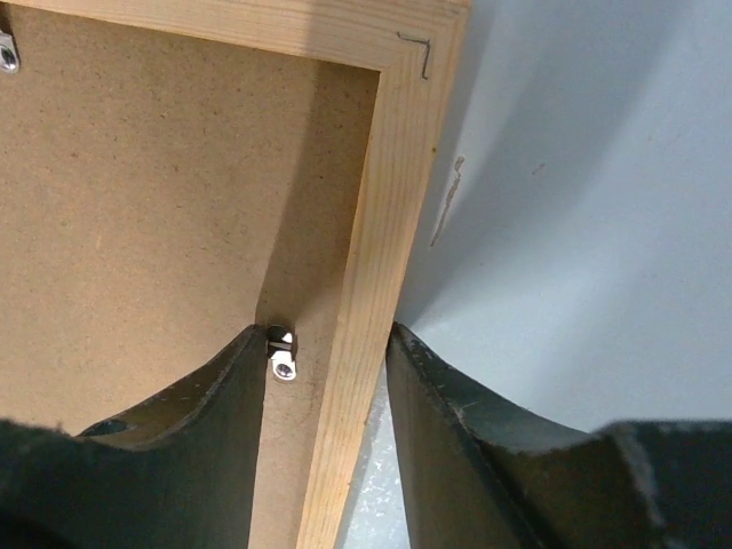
### how far sideways is the plain brown rectangular backing board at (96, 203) from the tool tip
Roughly is fine.
Left: 7 centimetres.

### How far should I advance the hand so its fingertips are level with the plain brown rectangular backing board? Roughly is fine.
2 centimetres.

